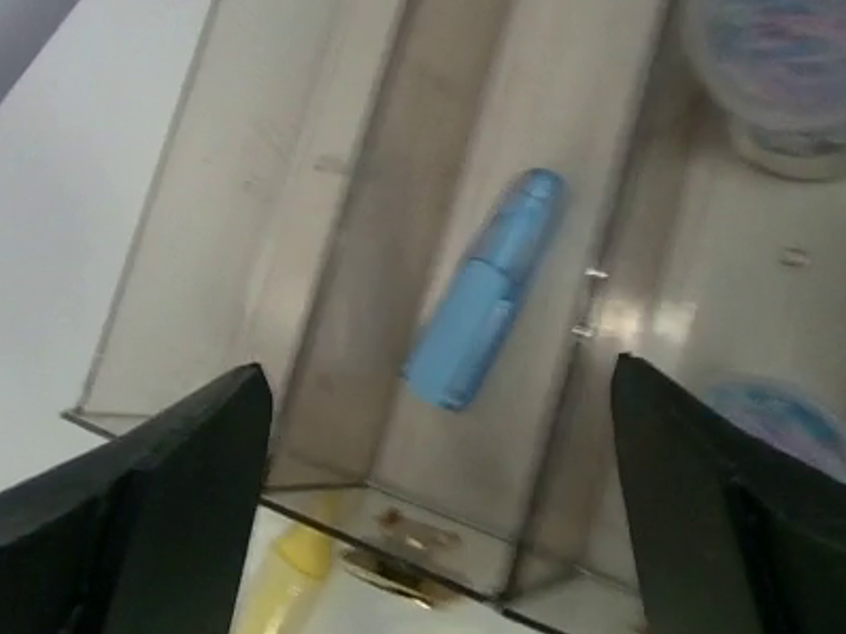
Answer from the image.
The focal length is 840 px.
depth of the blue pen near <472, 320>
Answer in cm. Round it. 27 centimetres
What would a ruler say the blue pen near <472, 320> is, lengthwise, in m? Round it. 0.08 metres
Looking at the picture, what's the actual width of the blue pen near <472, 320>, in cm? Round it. 2 centimetres
